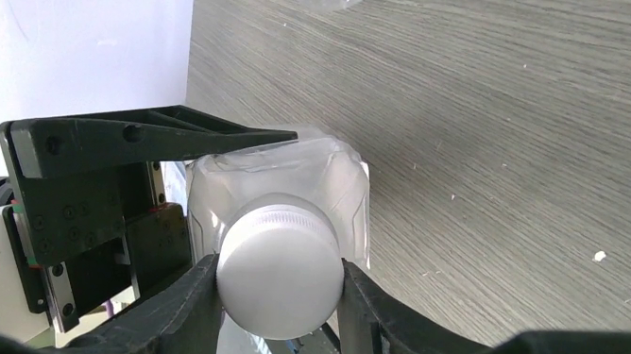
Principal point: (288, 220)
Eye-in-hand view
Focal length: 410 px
Could you estimate how far the bottle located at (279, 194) is from the gripper's fingertips in each direction? Please give signed x, y, z in m, where the axes are x right, y down, z forward. (-0.001, -0.027, 0.011)
